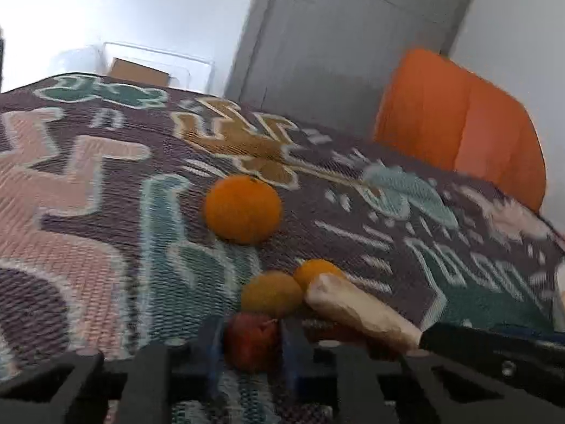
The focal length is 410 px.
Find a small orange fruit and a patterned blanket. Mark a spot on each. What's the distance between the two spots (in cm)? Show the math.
Small orange fruit: at (242, 209), depth ≈ 21.9 cm
Patterned blanket: at (42, 226), depth ≈ 18.6 cm
Difference across the image ≈ 10.1 cm
Depth difference = 21.9 - 18.6 = 3.3 cm
Total distance = √(difference across the image² + depth difference²) = √(10.1² + 3.3²) = 10.6 cm
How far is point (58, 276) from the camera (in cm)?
16.2
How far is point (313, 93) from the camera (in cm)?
162.6
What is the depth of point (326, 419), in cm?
15.0
